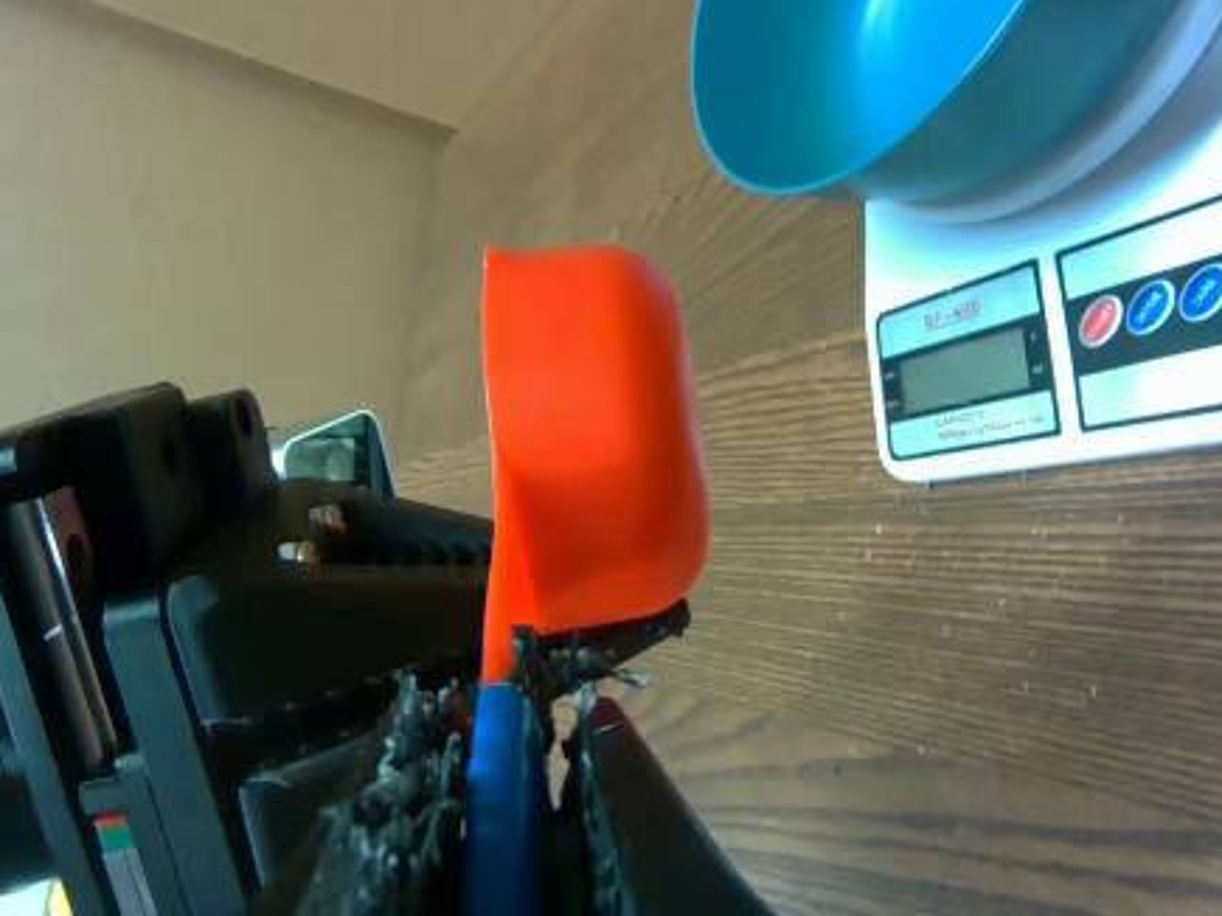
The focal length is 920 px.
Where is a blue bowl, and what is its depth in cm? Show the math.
Pixel: (922, 32)
Edges: (695, 51), (1141, 51)
Size in the image = 1141 - 695 = 446 px
Actual size ~ 14.5 cm
Distance = focal length * actual size / size in the image = 920 * 14.5 / 446 = 29.9 cm
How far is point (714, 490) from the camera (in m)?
0.452
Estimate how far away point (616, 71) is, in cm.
65.3
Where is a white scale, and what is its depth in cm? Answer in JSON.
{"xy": [1136, 307], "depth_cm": 25.4}
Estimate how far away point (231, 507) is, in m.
0.165
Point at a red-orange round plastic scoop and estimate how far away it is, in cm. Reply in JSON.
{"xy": [599, 554], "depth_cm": 11.2}
